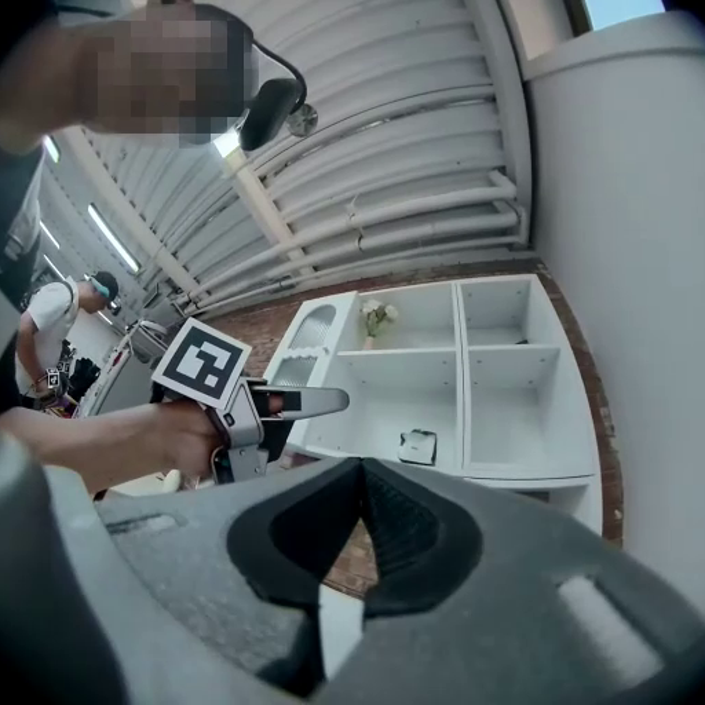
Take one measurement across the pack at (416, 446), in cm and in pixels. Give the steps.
Real span ≈ 8.2 cm
Edge pixels: (400, 445), (436, 448)
Apparent span = sqrt((436 - 400)^2 + (448 - 445)^2) = 36 px
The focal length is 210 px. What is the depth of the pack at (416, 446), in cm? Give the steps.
Depth = focal length * real span / apparent span = 210 * 8.2 / 36 = 47.8 cm
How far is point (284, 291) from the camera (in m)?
1.973
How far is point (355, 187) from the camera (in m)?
1.400
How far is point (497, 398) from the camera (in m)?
0.677
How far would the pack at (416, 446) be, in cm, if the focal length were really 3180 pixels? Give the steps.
Depth = focal length * real span / apparent span = 3180 * 8.2 / 36 = 724.3 cm
